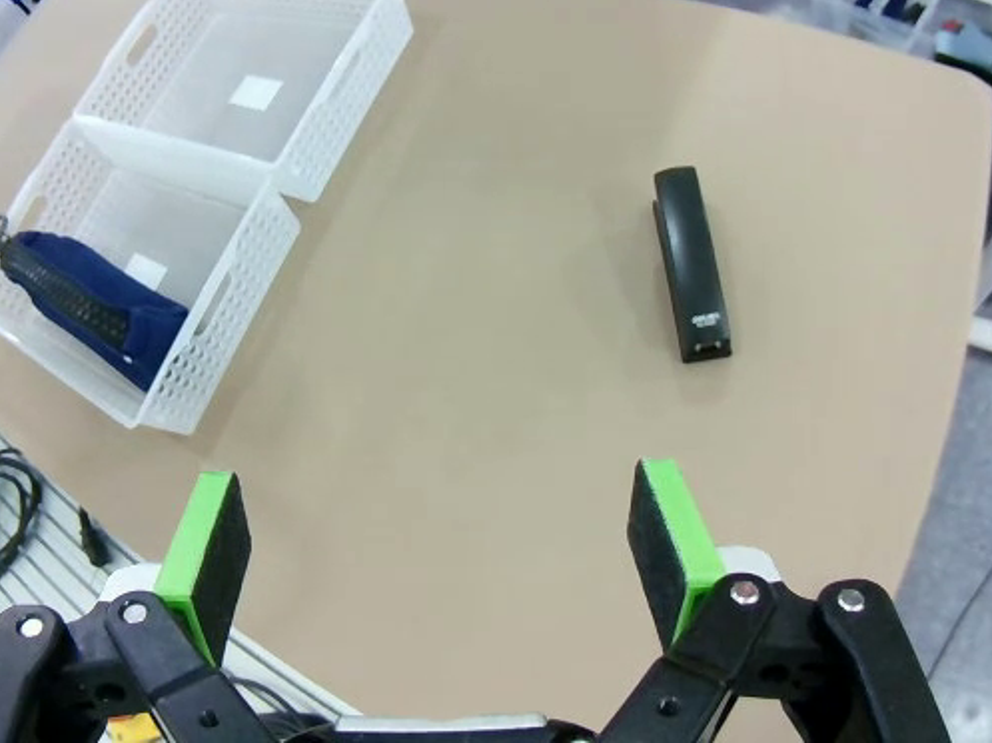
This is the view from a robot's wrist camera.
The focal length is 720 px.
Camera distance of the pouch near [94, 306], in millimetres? 510 mm
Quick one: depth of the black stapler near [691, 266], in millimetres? 420 mm
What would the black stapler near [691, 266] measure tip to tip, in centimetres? 11.9 cm
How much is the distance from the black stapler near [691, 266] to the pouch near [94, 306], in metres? 0.423 m
